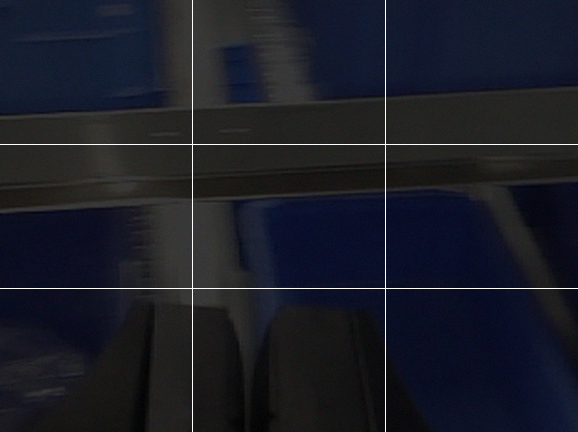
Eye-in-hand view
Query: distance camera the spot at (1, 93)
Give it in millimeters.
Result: 677 millimetres
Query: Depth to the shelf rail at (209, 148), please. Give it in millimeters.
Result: 683 millimetres
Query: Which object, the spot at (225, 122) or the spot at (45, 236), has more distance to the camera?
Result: The spot at (45, 236)
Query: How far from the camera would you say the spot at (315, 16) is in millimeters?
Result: 705 millimetres
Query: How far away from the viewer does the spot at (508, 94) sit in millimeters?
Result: 715 millimetres
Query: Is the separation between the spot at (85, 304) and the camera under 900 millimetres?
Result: Nope
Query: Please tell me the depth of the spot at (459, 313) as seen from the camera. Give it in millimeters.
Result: 1173 millimetres
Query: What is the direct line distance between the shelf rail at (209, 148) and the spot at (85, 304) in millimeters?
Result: 593 millimetres
